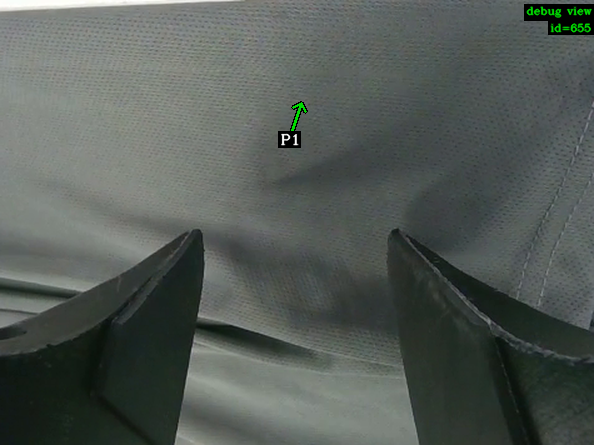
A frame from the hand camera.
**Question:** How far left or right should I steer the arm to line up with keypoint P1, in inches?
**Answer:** 0.1 in right

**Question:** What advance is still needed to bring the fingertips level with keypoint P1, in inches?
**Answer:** 1.3 in

